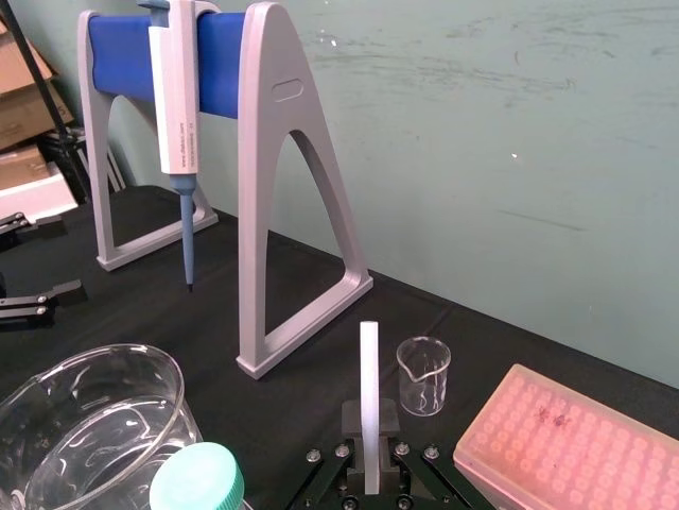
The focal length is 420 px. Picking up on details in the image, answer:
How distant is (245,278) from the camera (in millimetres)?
328

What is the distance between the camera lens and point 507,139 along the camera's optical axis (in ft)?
1.88

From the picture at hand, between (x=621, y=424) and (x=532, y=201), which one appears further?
(x=532, y=201)

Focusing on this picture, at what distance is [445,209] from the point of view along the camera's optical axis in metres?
0.70

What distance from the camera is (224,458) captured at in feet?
0.56

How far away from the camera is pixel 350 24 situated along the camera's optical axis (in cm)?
64.2

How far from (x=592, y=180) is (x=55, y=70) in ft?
5.79

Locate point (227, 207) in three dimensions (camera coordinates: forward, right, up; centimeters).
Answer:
(112.9, -31.4, 14.6)

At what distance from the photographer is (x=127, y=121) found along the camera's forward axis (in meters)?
1.35

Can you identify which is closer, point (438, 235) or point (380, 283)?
point (380, 283)

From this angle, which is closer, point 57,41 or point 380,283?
point 380,283

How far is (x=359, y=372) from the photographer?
36.2 centimetres

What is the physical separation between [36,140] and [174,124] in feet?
5.15

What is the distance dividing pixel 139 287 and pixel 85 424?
27.1 cm

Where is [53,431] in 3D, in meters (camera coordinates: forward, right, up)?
(0.228, -0.160, -0.094)

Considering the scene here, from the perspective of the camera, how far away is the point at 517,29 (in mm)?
502

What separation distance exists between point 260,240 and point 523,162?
42.2cm
